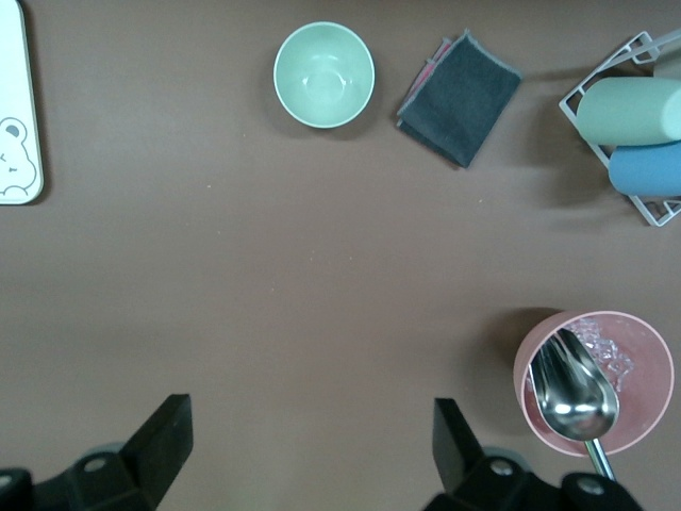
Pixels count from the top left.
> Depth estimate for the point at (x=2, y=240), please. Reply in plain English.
Along the camera's viewing axis, the point at (x=2, y=240) is 563 millimetres out.
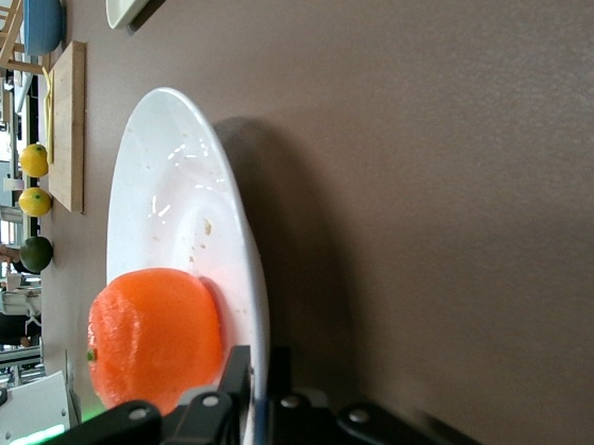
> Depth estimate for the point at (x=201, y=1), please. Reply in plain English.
Along the camera's viewing axis, the point at (x=201, y=1) is 249 millimetres out.
